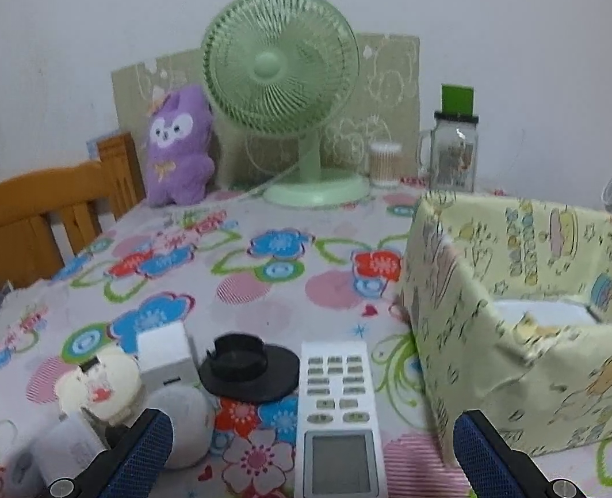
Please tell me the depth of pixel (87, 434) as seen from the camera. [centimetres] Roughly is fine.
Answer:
The depth is 15 cm.
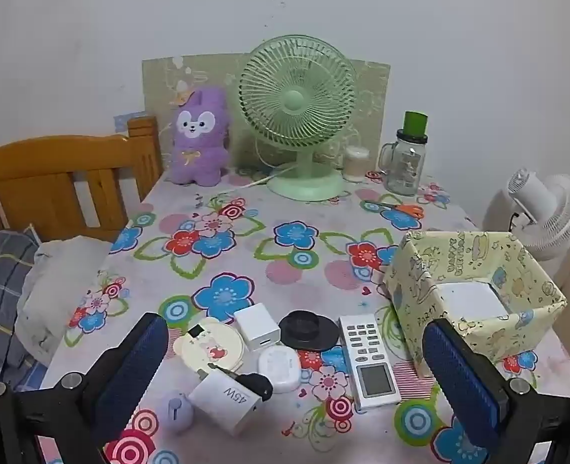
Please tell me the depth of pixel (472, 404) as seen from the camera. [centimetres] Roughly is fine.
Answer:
The depth is 6 cm.
